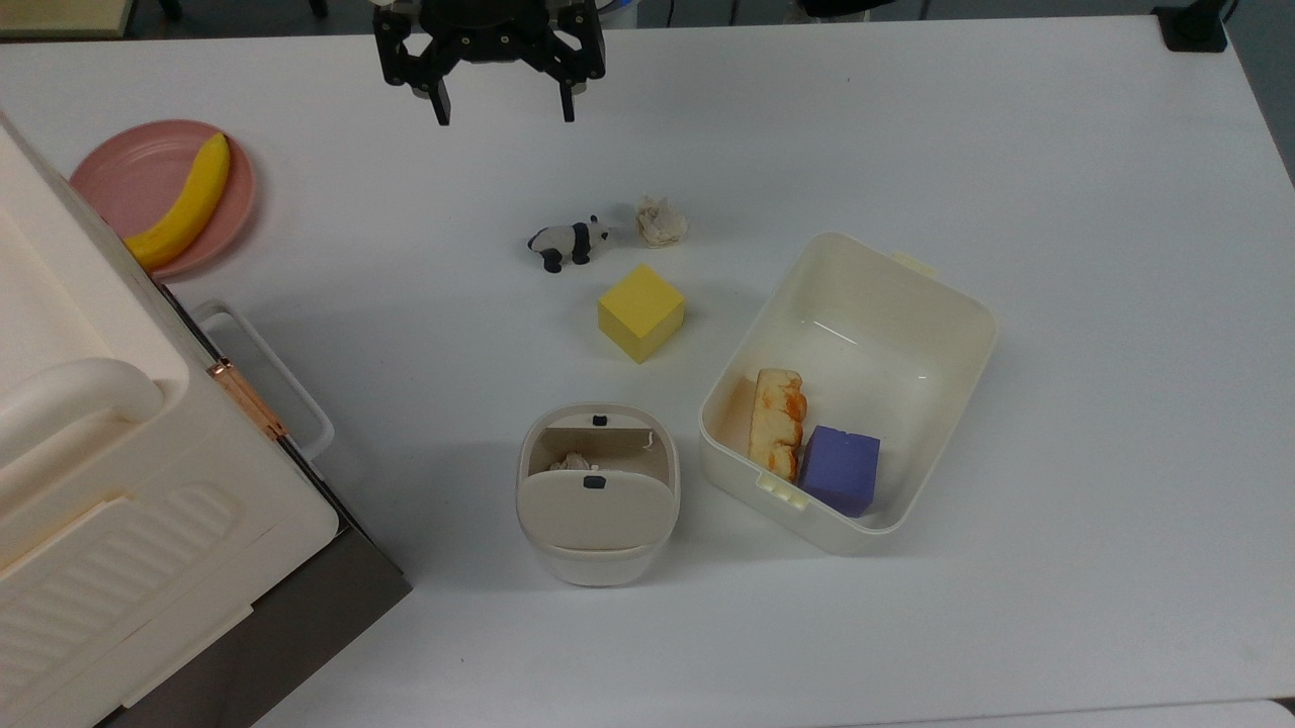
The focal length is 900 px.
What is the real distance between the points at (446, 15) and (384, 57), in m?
0.080
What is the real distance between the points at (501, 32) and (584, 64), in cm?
6.1
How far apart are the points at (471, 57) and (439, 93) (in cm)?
5.2
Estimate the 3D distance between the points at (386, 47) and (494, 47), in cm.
7.1
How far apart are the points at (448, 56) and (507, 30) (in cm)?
4.6
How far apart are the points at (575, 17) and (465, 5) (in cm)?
7.4
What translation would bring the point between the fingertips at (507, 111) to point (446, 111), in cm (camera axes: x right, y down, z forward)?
-4.3, 0.2, -0.8
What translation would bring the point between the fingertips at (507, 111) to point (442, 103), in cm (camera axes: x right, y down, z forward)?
-4.4, -0.1, -1.7
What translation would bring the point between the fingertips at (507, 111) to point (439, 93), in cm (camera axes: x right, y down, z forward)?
-4.5, -0.6, -2.5
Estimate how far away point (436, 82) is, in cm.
64.1
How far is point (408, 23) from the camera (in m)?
0.589
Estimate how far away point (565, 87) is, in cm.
63.4
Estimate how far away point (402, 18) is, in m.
0.585
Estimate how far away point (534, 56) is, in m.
0.600
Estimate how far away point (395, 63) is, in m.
0.609
